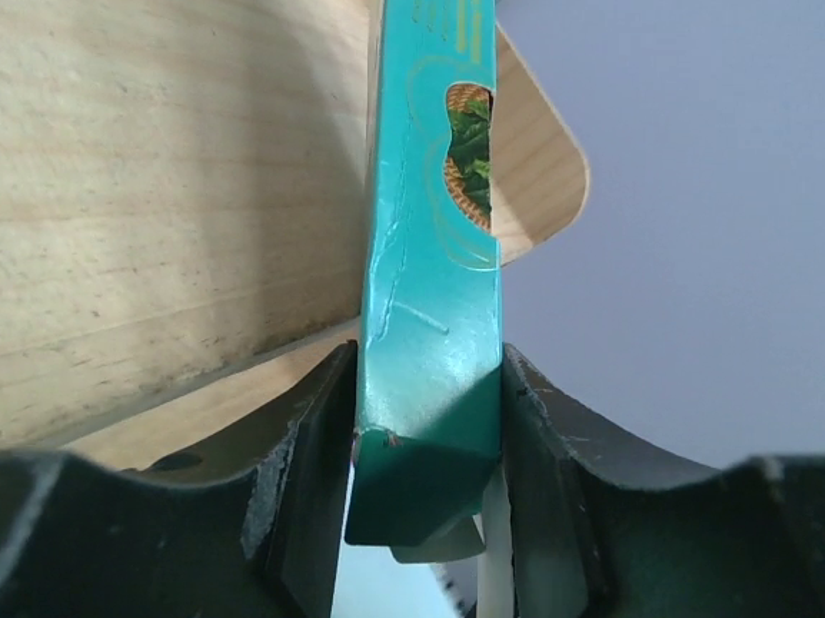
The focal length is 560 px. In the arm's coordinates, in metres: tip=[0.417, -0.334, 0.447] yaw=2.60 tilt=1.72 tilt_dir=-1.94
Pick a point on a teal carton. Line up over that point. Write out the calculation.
Teal carton: at (429, 376)
Spot straight below the gripper: (391, 375)
Error right in the picture ≈ -0.014 m (as if seen from straight overhead; perspective puts the point's pixel right of the landing spot)
Error up in the picture ≈ -0.028 m
Picture right, in the arm's axes = (cos(yaw), sin(yaw)) = (cos(2.60), sin(2.60)) = (-0.857, 0.516)
Picture up, in the arm's axes = (-sin(yaw), cos(yaw)) = (-0.516, -0.857)
Move = error right × picture right + error up × picture up = -0.014 × (-0.857, 0.516) + (-0.028) × (-0.516, -0.857) = (0.026, 0.017) m
Target = tip + move = (0.417, -0.334) + (0.026, 0.017) = (0.443, -0.317) m
Distance to move = √(0.026² + 0.017²) = 0.031 m
Lined up to begin with (within 0.02 m)? 0.031 ≥ 0.02, so no
